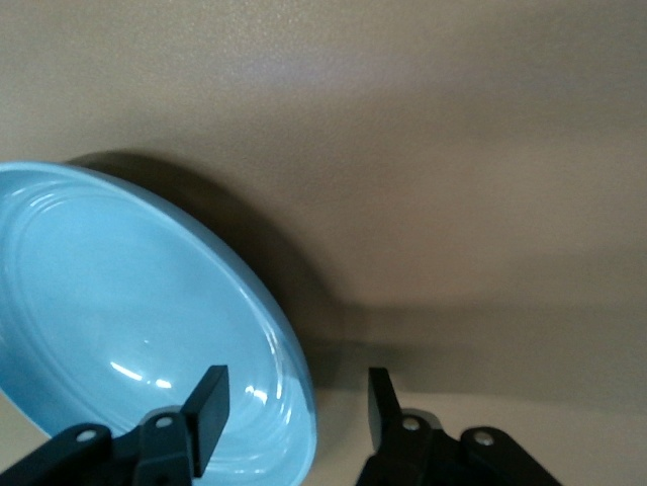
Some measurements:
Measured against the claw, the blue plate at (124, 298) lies left.
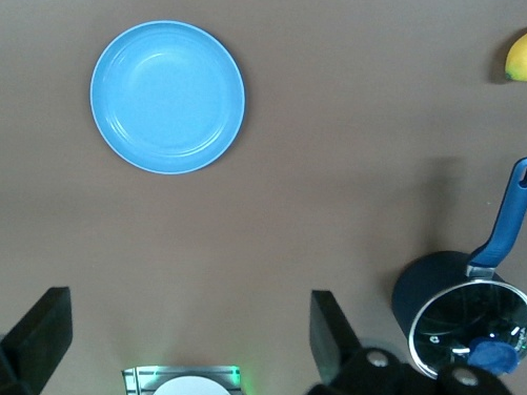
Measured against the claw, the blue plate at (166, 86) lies left.
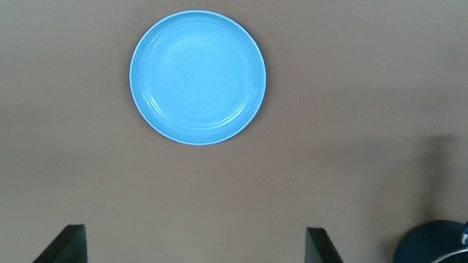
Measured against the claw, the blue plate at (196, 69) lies left.
